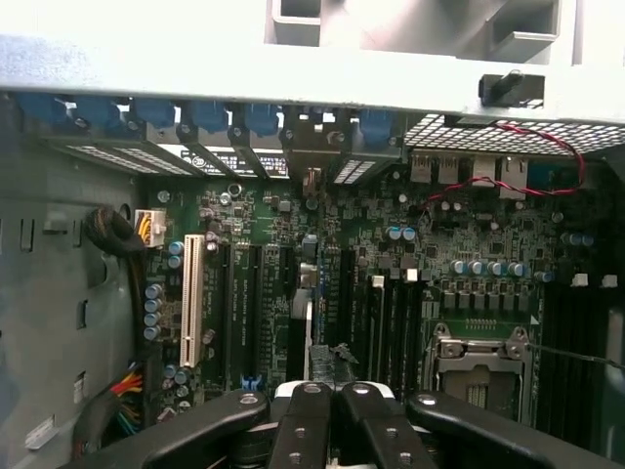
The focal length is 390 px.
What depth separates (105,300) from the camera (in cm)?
22.4

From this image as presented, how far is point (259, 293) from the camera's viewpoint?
261 mm

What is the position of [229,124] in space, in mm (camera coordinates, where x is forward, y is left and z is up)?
(147, 32, 44)

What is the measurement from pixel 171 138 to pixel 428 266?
0.603 feet

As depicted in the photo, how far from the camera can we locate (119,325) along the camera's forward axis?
242 millimetres

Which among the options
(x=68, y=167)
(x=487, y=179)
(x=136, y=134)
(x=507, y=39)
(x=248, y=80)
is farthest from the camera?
(x=507, y=39)

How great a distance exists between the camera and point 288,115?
0.486 feet

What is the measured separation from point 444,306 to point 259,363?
0.132 metres

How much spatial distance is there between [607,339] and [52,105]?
1.149 feet

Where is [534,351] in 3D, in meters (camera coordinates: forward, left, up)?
(0.267, -0.156, -0.079)

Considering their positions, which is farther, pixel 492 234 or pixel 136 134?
pixel 492 234

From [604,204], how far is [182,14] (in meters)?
0.329

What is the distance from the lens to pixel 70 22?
0.271m

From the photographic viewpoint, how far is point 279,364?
0.263m

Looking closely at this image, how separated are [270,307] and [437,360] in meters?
0.119

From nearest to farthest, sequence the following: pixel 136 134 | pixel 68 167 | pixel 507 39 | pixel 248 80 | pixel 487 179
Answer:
pixel 248 80, pixel 136 134, pixel 68 167, pixel 487 179, pixel 507 39

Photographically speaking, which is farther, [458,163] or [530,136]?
[458,163]

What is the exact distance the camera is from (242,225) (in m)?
0.261

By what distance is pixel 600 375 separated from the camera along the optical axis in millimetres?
268

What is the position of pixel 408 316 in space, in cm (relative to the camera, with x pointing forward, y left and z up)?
(26.2, -6.6, -5.2)

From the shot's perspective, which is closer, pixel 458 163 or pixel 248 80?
pixel 248 80

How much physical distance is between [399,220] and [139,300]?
0.183m

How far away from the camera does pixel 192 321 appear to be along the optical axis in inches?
9.81
